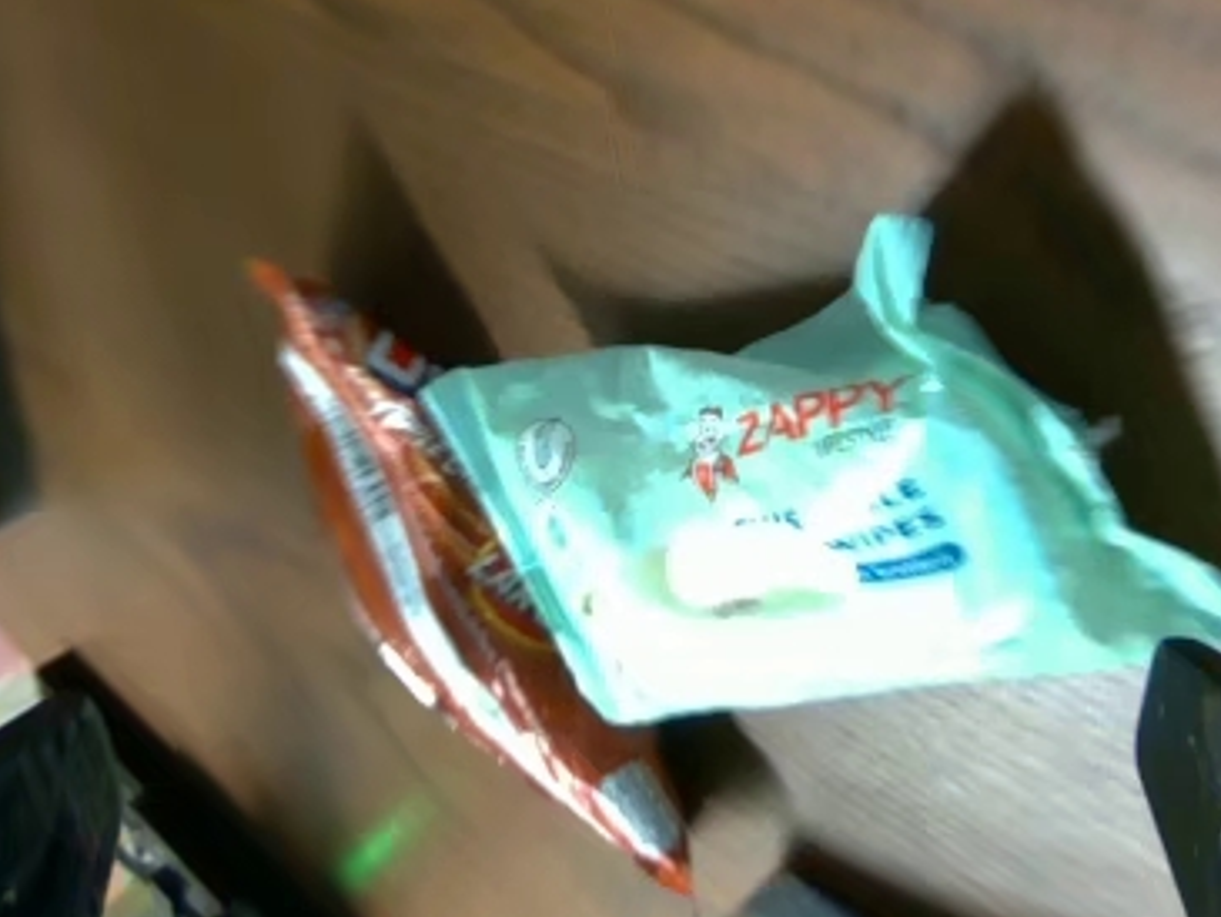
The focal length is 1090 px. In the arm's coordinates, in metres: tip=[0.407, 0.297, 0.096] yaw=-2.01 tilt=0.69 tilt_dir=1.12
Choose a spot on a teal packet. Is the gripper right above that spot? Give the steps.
Teal packet: pixel (811, 520)
Going straight down, the gripper lands at: (953, 440)
Error right in the image ≈ -0.018 m
Error up in the image ≈ -0.018 m
Image right, in the arm's axes = (cos(yaw), sin(yaw)) = (cos(-2.01), sin(-2.01)) = (-0.425, -0.905)
Image up, in the arm's axes = (-sin(yaw), cos(yaw)) = (0.905, -0.425)
Move = error right · image right + error up · image up = -0.018 · (-0.425, -0.905) + (-0.018) · (0.905, -0.425) = (-0.009, 0.024) m
New position = tip + move = (0.407, 0.297) + (-0.009, 0.024) = (0.398, 0.321) m
Length of the move = √((-0.009)² + 0.024²) = 0.026 m
Lined up (within 0.02 m)? 0.026 ≥ 0.02, so no
